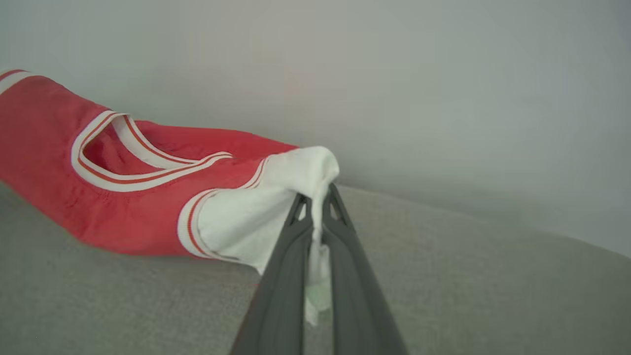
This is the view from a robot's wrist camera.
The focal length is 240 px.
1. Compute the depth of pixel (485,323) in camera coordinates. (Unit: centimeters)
19.1cm
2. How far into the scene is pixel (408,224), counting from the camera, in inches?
10.0in
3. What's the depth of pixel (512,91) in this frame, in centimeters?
27.1cm
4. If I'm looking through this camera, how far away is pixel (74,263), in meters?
0.196m
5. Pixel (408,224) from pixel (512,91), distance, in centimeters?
19.9cm
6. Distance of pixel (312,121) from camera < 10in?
nope
